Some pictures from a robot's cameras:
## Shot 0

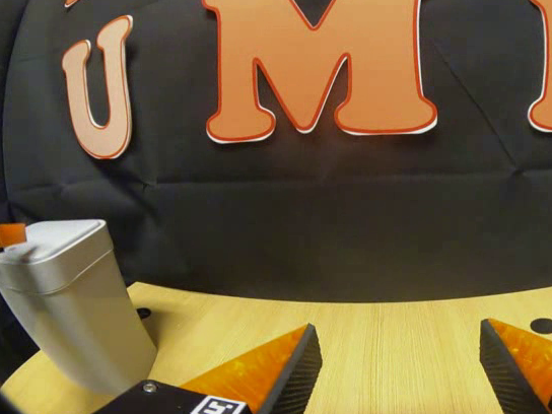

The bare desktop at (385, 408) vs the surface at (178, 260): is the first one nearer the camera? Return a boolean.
True
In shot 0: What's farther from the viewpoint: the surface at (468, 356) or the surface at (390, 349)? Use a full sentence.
Of the surface at (468, 356) and the surface at (390, 349), the one farther from the camera is the surface at (390, 349).
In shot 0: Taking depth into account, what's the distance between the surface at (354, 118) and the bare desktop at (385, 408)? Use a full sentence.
The distance of the surface at (354, 118) from the bare desktop at (385, 408) is about 50.3 cm.
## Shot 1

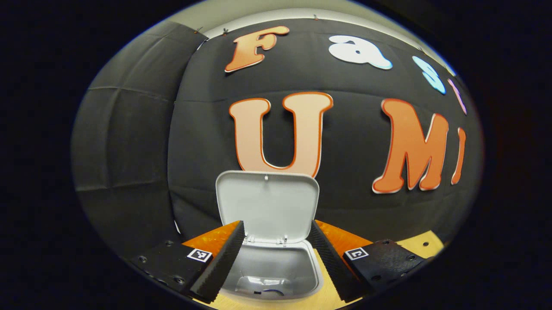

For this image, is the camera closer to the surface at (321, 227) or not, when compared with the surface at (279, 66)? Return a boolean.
True
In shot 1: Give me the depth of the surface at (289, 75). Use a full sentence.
The surface at (289, 75) appears at a camera distance of 39.6 cm.
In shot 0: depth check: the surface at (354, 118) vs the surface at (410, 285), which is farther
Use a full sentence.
Of the surface at (354, 118) and the surface at (410, 285), the one sitting further away is the surface at (410, 285).
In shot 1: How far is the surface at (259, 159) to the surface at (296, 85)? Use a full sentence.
The estimated distance from the surface at (296, 85) to the surface at (259, 159) is 30.2 cm.
